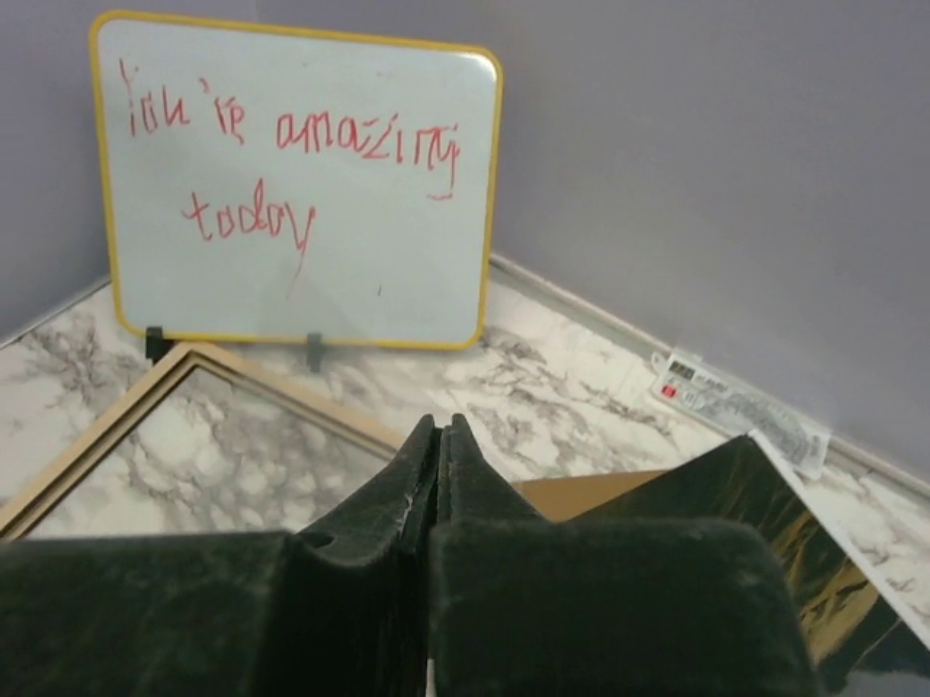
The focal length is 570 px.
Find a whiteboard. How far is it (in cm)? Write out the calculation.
Pixel: (298, 190)
Endpoints: (101, 171), (493, 200)
Apparent span = √((493 - 101)² + (200 - 171)²) = 393 px
Physical span ≈ 35.0 cm
Depth = focal length × physical span / apparent span = 570 × 35.0 / 393 = 50.8 cm
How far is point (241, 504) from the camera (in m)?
0.477
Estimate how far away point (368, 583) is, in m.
0.045
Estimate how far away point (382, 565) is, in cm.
5.0
